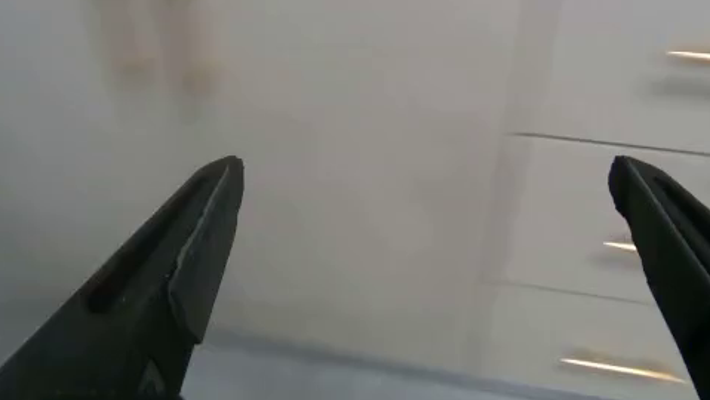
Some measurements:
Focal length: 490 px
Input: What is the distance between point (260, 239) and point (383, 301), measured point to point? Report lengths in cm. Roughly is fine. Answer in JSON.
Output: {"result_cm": 22}
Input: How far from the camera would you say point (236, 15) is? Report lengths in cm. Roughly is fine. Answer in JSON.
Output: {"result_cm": 51}
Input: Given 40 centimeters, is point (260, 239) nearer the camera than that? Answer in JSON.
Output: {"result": false}
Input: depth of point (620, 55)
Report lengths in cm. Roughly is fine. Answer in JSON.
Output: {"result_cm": 44}
